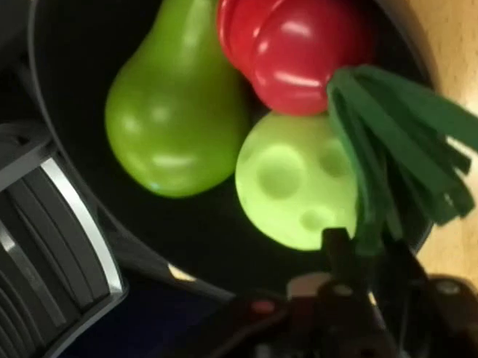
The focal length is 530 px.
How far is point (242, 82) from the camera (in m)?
0.221
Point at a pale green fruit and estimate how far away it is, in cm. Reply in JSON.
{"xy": [290, 184], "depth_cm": 20.4}
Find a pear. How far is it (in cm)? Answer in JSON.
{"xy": [177, 111], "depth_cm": 21.1}
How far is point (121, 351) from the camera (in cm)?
176.5
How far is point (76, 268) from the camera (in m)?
1.266
